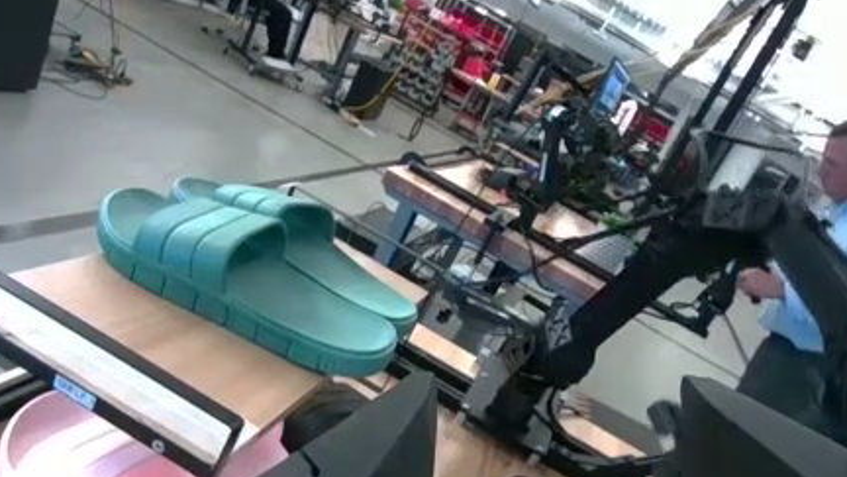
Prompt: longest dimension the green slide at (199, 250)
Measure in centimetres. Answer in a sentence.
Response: Along its longest axis, the green slide at (199, 250) measures 25.2 cm.

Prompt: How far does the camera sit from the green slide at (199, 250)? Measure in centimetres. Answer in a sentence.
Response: The depth at the green slide at (199, 250) is 46.4 cm.

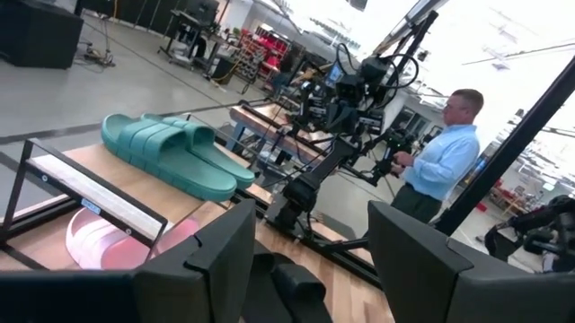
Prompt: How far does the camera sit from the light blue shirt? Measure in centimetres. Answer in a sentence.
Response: The depth at the light blue shirt is 170.3 cm.

